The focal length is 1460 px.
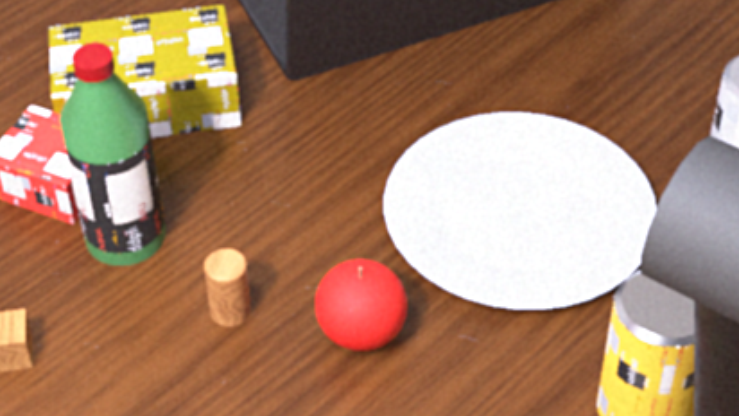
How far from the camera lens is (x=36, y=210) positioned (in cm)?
120.2

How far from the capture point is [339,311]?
106.4 cm

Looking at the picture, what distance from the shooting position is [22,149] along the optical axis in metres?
1.189

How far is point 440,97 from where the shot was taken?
129.5cm

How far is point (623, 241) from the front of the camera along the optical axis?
45.77 inches

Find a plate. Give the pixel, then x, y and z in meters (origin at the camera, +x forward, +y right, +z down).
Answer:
(519, 210), at (1.196, 0.120, 0.002)

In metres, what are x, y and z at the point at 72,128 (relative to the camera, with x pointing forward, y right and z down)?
(1.066, -0.219, -0.059)

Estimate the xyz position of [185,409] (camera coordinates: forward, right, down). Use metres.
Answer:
(1.068, -0.134, 0.147)

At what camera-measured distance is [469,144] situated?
123.9cm

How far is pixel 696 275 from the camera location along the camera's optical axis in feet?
1.865

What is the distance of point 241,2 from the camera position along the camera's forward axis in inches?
54.28
